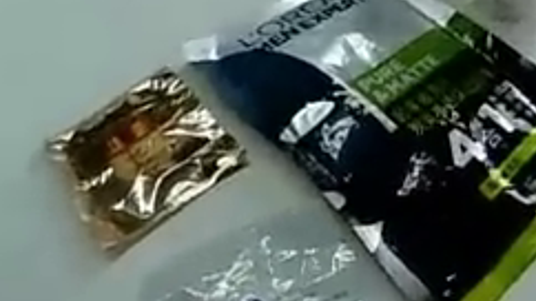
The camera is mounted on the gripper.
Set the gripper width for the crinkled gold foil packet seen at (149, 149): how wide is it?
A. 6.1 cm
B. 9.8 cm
A

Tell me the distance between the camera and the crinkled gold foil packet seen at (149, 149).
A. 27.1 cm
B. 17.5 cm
B

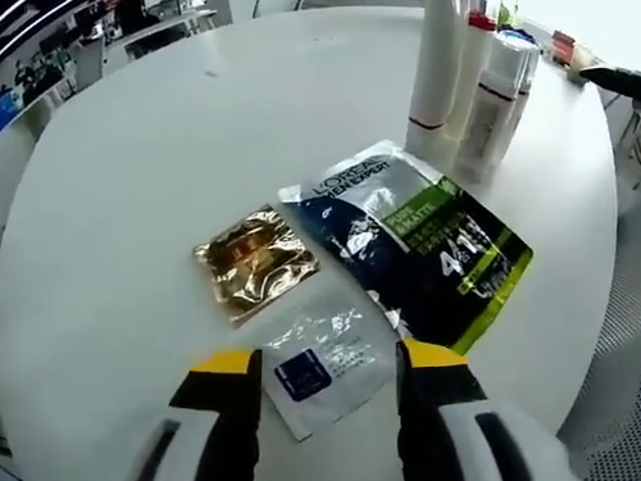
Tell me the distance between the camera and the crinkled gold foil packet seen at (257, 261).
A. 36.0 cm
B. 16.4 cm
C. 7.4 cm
B

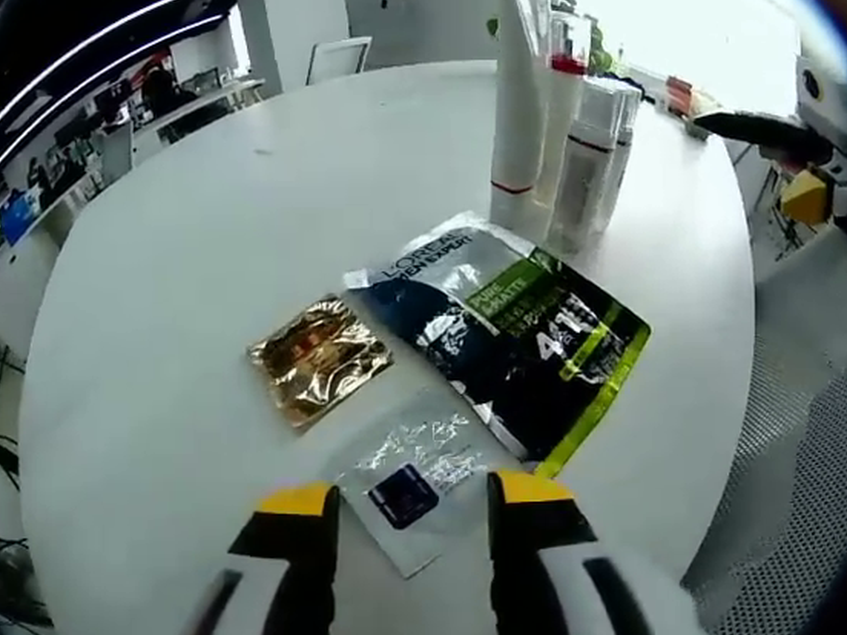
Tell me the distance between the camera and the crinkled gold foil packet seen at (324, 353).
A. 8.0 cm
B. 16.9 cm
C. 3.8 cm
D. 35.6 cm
B

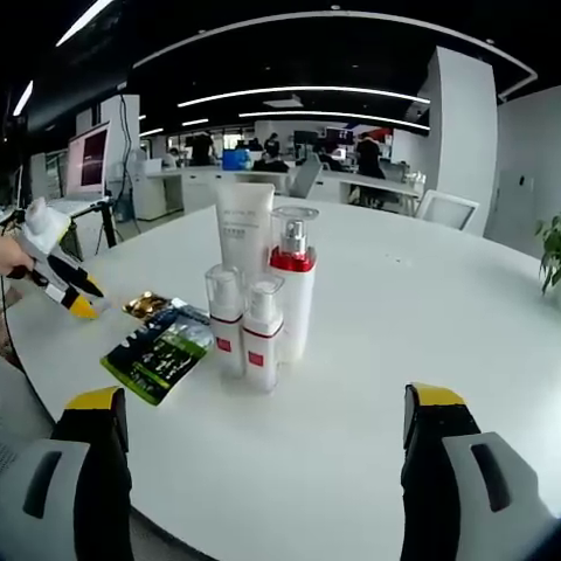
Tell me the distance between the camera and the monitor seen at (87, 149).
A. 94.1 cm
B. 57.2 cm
B

